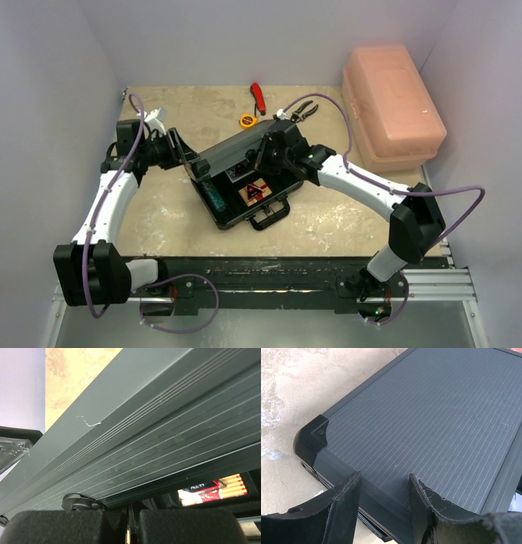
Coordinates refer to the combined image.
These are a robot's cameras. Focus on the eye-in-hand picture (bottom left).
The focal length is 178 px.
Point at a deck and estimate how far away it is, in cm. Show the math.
Position in the image: (213, 489)
Edge pixels: (181, 499), (244, 483)
Span in the image = sqrt((244 - 181)^2 + (499 - 483)^2) = 65 px
Actual span: about 8.9 cm
Distance from the camera = focal length * actual span / span in the image = 178 * 8.9 / 65 = 24.4 cm
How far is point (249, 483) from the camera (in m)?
0.213
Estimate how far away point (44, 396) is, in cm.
59.0
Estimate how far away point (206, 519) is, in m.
0.033
